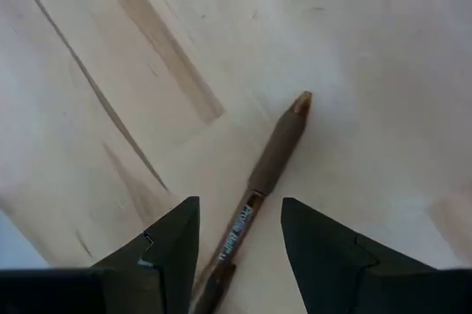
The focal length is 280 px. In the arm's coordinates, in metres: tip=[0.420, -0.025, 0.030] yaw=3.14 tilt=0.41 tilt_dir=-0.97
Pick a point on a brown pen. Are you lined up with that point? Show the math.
Brown pen: at (270, 166)
Spot straight below the gripper: (248, 201)
Offset right in the picture ≈ 0.010 m
Offset up in the picture ≈ 0.016 m
Picture right, in the arm's axes = (cos(yaw), sin(yaw)) = (cos(3.14), sin(3.14)) = (-1.000, 0.002)
Picture up, in the arm's axes = (-sin(yaw), cos(yaw)) = (-0.002, -1.000)
Move = offset right · picture right + offset up · picture up = 0.010 · (-1.000, 0.002) + 0.016 · (-0.002, -1.000) = (-0.010, -0.016) m
New position = tip + move = (0.420, -0.025) + (-0.010, -0.016) = (0.410, -0.041) m
Distance to move = √((-0.010)² + (-0.016)²) = 0.019 m
Lined up (within 0.02 m)? 0.019 < 0.02, so yes
